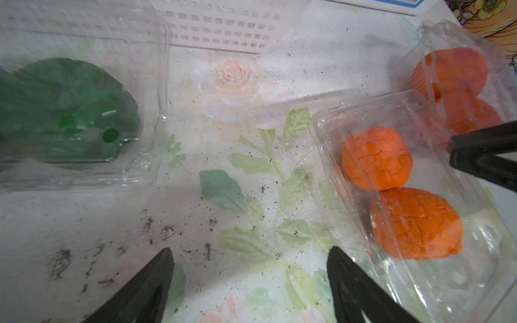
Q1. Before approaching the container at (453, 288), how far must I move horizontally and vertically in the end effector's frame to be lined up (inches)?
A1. 8.5 in to the right, then 4.7 in down

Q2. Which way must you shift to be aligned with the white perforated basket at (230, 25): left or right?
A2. left

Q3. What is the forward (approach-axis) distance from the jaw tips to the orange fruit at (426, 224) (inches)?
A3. 1.8 in

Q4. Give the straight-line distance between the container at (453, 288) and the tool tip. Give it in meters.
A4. 0.254 m

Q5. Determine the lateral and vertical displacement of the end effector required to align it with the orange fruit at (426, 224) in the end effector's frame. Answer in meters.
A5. 0.142 m to the right, then 0.026 m down

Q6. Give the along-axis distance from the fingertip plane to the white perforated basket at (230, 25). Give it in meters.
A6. 0.143 m

